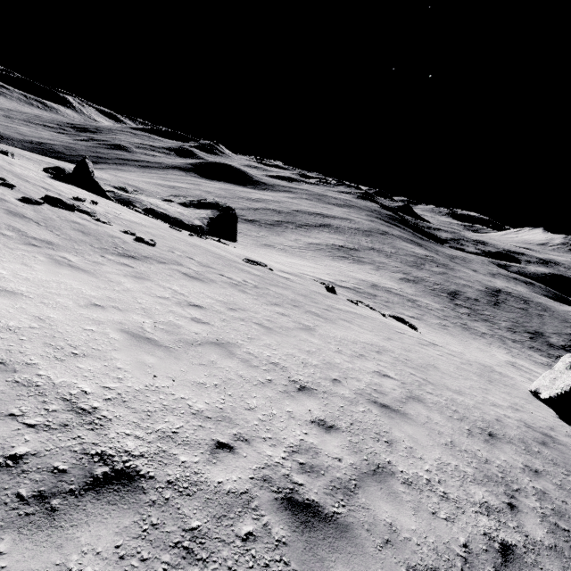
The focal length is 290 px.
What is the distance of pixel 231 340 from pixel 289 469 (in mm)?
3663

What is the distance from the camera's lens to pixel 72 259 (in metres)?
8.38

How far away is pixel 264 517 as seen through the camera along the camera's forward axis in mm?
3355

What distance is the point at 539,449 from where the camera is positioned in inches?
327

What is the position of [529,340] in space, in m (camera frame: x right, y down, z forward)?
(31.97, 7.19, 37.41)

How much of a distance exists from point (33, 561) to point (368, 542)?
365 cm

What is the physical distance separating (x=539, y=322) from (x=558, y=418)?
4497 cm

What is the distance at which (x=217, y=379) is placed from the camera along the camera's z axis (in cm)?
562

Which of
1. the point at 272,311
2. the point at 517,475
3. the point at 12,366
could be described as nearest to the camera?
the point at 12,366

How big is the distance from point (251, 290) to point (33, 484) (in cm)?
1040

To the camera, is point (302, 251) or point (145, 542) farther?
point (302, 251)

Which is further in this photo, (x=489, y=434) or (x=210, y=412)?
(x=489, y=434)

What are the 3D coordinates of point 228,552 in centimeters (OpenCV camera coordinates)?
(-57, 268, 287)

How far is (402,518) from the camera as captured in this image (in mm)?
4312

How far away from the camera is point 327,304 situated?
16172mm

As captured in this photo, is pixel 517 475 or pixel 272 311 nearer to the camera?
pixel 517 475

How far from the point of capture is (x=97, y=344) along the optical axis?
4.78 metres

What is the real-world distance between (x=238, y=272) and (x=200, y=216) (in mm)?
32294

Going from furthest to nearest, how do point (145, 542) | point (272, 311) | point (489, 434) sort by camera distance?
point (272, 311) > point (489, 434) > point (145, 542)

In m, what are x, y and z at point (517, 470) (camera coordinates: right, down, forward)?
(5.58, 4.46, 6.88)

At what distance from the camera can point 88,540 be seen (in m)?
2.42

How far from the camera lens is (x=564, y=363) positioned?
12.6 meters

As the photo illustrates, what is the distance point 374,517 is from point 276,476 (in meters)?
1.58
